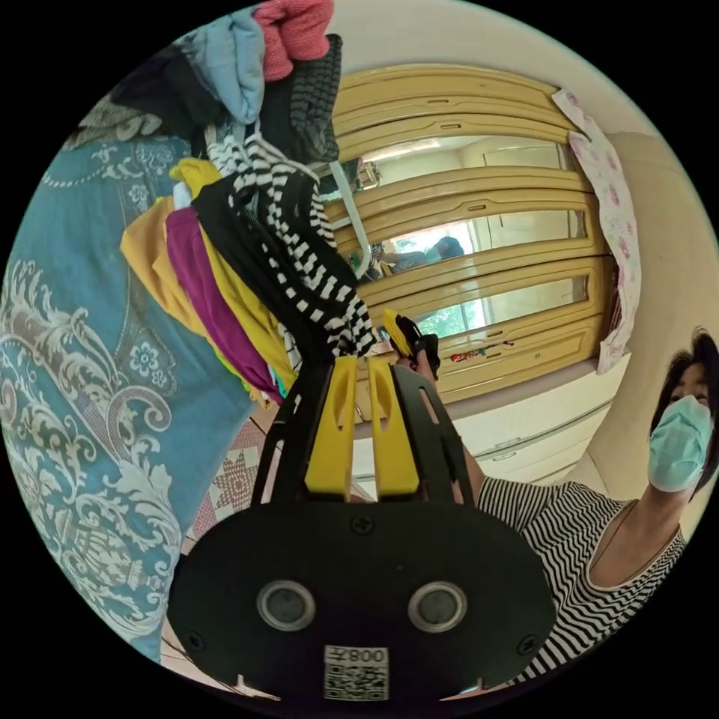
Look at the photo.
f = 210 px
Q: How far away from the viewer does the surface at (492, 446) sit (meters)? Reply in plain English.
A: The photo places the surface at (492, 446) at a depth of 1.241 meters.
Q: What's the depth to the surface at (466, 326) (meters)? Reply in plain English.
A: Measured from the camera, the surface at (466, 326) is 0.891 meters away.
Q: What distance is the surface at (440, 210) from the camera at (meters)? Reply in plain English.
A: The depth at the surface at (440, 210) is 0.615 meters.
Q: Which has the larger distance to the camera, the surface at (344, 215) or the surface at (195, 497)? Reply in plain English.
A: In terms of distance to the camera, between the surface at (344, 215) and the surface at (195, 497) the larger belongs to the surface at (344, 215).
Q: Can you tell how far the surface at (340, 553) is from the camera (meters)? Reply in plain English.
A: The depth at the surface at (340, 553) is 0.040 meters.
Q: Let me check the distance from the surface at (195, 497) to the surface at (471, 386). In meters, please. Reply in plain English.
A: The distance from the surface at (195, 497) to the surface at (471, 386) is 1.171 meters.
